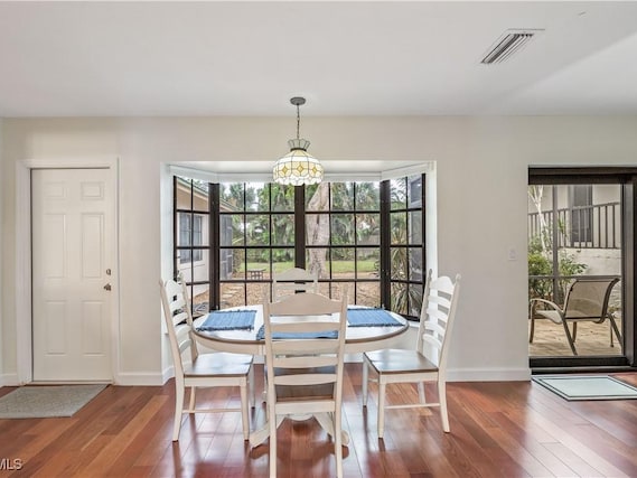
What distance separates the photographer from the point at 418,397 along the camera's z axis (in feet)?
10.3

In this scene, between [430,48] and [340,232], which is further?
[340,232]

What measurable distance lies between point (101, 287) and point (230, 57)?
2391 millimetres

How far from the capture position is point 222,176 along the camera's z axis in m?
3.97

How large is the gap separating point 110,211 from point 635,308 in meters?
5.04

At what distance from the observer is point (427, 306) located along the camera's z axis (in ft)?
9.86

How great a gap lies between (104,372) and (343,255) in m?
2.53

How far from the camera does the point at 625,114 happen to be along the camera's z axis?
12.0 ft

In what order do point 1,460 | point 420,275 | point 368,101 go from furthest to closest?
point 420,275
point 368,101
point 1,460

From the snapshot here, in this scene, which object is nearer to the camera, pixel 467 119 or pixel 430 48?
pixel 430 48

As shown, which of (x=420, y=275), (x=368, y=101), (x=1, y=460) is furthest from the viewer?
(x=420, y=275)

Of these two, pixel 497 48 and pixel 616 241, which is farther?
pixel 616 241

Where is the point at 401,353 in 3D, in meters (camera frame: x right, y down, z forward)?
(0.60, 0.84, 2.85)

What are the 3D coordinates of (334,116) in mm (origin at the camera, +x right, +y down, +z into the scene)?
(140, -1117, 3538)

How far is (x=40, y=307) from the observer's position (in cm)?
346

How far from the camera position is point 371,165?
3.77 meters

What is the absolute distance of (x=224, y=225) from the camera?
4045 mm

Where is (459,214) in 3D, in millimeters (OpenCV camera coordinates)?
(1290, -226, 3592)

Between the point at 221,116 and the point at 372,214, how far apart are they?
1.79 m

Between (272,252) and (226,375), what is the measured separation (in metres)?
1.79

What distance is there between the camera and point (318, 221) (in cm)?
407

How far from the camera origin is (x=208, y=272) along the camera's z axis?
3985 mm

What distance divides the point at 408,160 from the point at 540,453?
2409mm
